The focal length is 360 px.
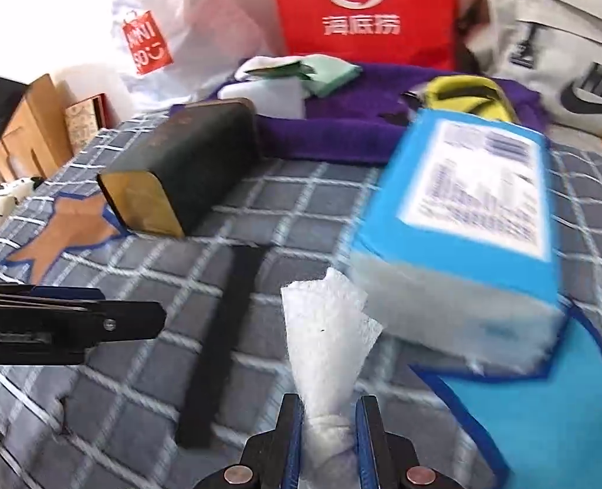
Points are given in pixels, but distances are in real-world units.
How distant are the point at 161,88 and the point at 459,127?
44.7cm

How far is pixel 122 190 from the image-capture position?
248 millimetres

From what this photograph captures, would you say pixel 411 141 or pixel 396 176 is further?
pixel 411 141

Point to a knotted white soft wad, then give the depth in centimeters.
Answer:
[325, 346], 11.4 centimeters

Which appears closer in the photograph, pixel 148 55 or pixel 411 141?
pixel 411 141

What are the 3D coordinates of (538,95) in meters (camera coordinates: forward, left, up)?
(0.309, -0.247, 0.177)

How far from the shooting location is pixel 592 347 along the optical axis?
5.50 inches

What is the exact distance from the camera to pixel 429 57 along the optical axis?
1.295ft

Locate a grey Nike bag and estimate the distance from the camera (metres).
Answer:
(592, 85), 0.290 metres

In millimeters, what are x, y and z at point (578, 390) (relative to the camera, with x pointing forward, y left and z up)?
(124, -132, -63)

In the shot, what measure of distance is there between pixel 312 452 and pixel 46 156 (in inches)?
42.65

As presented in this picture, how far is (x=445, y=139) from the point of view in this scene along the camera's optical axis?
19.6 cm

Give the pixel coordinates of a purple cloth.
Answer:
[381, 115]

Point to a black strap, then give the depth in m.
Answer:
[223,349], 0.180 m

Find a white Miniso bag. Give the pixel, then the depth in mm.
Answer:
[164,33], 402 mm

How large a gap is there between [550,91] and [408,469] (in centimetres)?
44.5

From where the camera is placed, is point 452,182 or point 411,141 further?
point 411,141

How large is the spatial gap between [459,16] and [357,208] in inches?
15.15

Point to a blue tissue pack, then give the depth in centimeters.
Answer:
(463, 220), 14.3 centimeters

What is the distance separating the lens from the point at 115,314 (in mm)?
144

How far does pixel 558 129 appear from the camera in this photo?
33.5 centimetres

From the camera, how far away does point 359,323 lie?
124mm

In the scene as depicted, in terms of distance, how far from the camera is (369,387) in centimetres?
14.9
